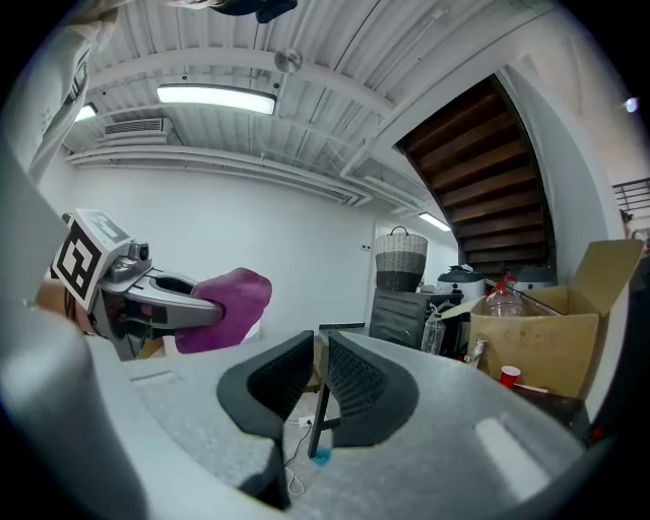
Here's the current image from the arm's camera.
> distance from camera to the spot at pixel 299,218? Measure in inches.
92.3 in
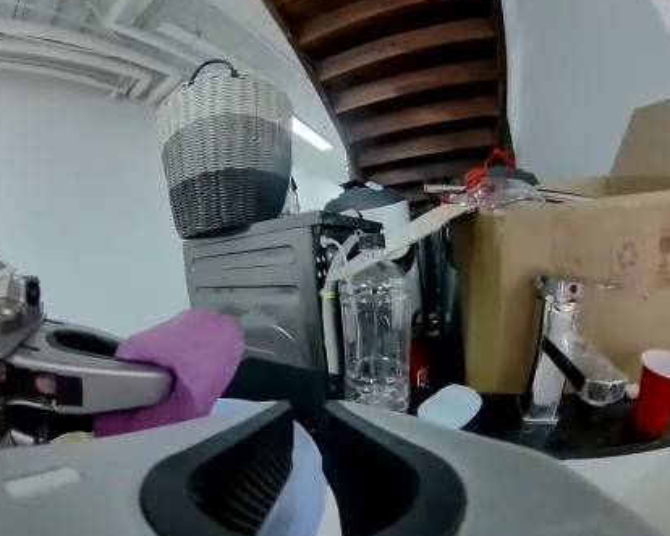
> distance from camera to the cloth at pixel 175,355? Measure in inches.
5.6 in
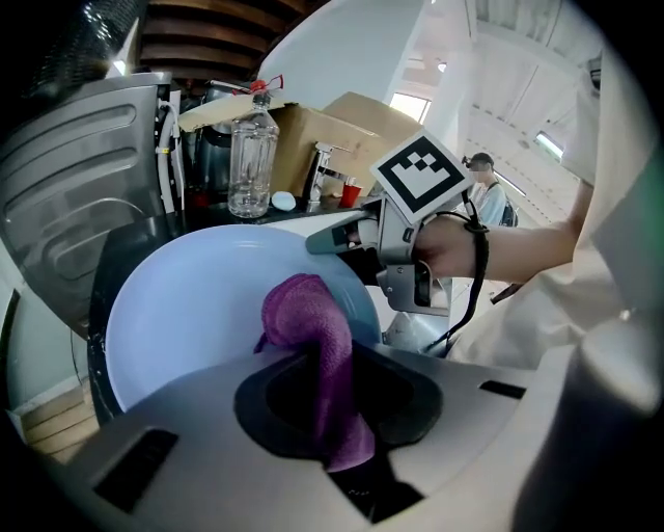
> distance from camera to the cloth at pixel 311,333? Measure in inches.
3.6 in
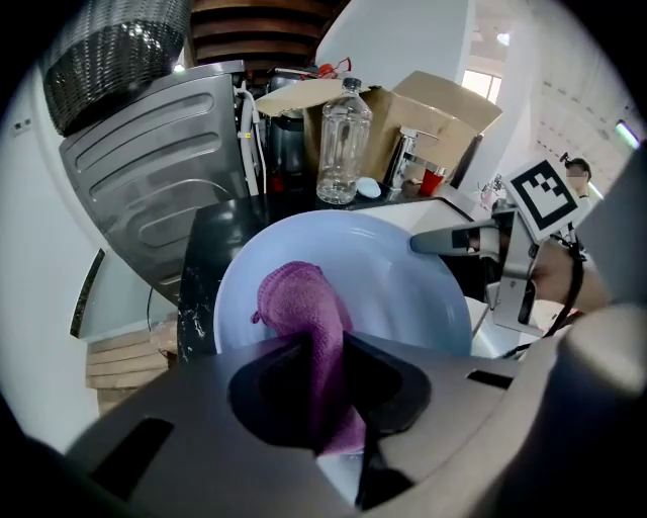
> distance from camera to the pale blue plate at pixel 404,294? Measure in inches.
7.4 in
